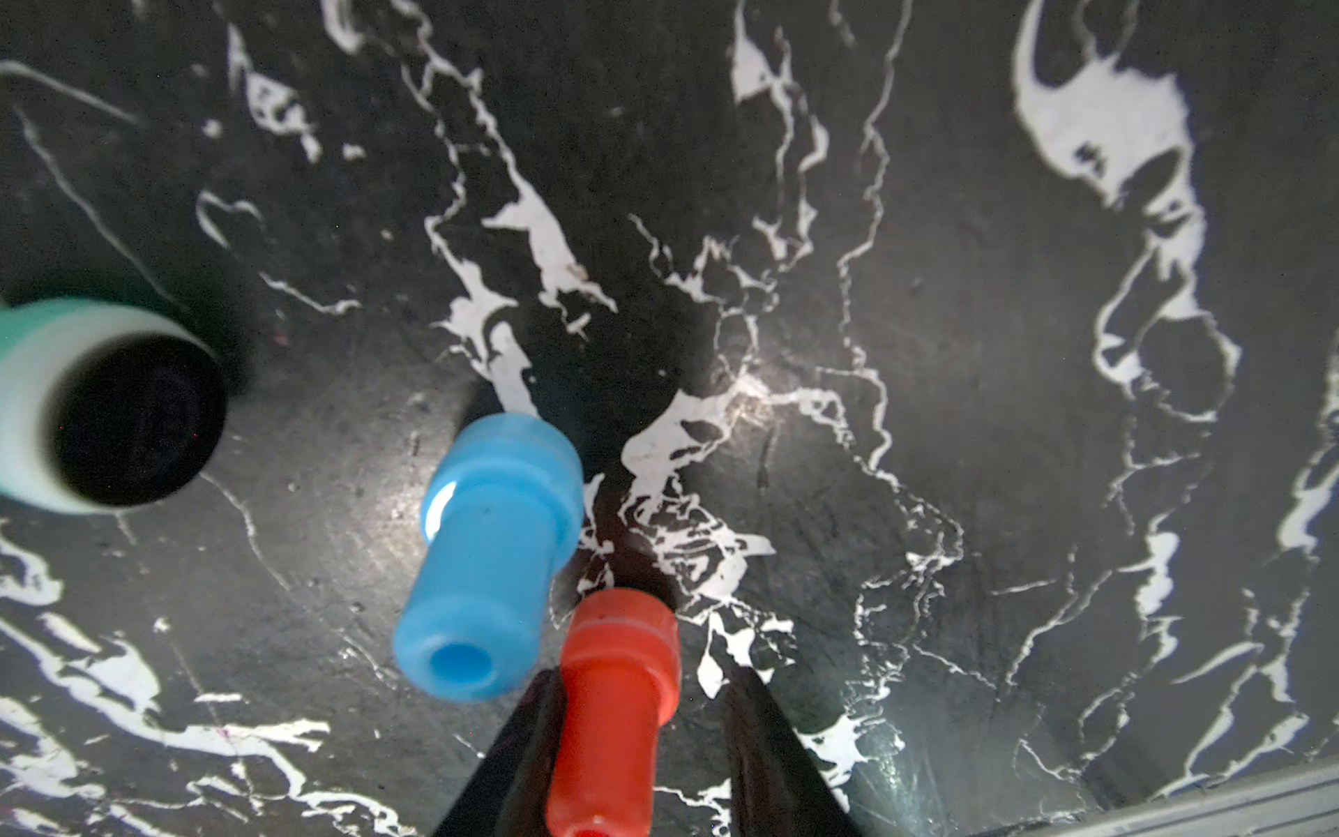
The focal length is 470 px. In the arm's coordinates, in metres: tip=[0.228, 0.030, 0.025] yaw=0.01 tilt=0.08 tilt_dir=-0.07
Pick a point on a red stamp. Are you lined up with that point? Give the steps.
Red stamp: pixel (615, 695)
Going straight down, the gripper lands at: (653, 691)
Offset right in the image: about -0.008 m
Offset up in the image: about 0.012 m
Image right, in the arm's axes = (cos(yaw), sin(yaw)) = (cos(0.01), sin(0.01)) = (1.000, 0.010)
Image up, in the arm's axes = (-sin(yaw), cos(yaw)) = (-0.010, 1.000)
Move = offset right * image right + offset up * image up = -0.008 * (1.000, 0.010) + 0.012 * (-0.010, 1.000) = (-0.008, 0.012) m
New position = tip + move = (0.228, 0.030) + (-0.008, 0.012) = (0.220, 0.042) m
Distance to move = sqrt((-0.008)^2 + 0.012^2) = 0.014 m
Lined up (within 0.02 m)? 0.014 < 0.02, so yes
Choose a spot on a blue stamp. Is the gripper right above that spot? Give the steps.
Blue stamp: pixel (492, 559)
Going straight down, the gripper lands at: (653, 691)
Offset right in the image: about -0.023 m
Offset up in the image: about 0.046 m
Image right, in the arm's axes = (cos(yaw), sin(yaw)) = (cos(0.01), sin(0.01)) = (1.000, 0.010)
Image up, in the arm's axes = (-sin(yaw), cos(yaw)) = (-0.010, 1.000)
Move = offset right * image right + offset up * image up = -0.023 * (1.000, 0.010) + 0.046 * (-0.010, 1.000) = (-0.023, 0.046) m
New position = tip + move = (0.228, 0.030) + (-0.023, 0.046) = (0.205, 0.076) m
Distance to move = sqrt((-0.023)^2 + 0.046^2) = 0.051 m
Lined up (within 0.02 m)? 0.051 >= 0.02, so no
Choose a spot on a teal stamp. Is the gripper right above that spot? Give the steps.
Teal stamp: pixel (108, 405)
Going straight down, the gripper lands at: (653, 691)
Offset right in the image: about -0.069 m
Offset up in the image: about 0.064 m
Image right, in the arm's axes = (cos(yaw), sin(yaw)) = (cos(0.01), sin(0.01)) = (1.000, 0.010)
Image up, in the arm's axes = (-sin(yaw), cos(yaw)) = (-0.010, 1.000)
Move = offset right * image right + offset up * image up = -0.069 * (1.000, 0.010) + 0.064 * (-0.010, 1.000) = (-0.070, 0.063) m
New position = tip + move = (0.228, 0.030) + (-0.070, 0.063) = (0.158, 0.093) m
Distance to move = sqrt((-0.070)^2 + 0.063^2) = 0.094 m
Lined up (within 0.02 m)? 0.094 >= 0.02, so no
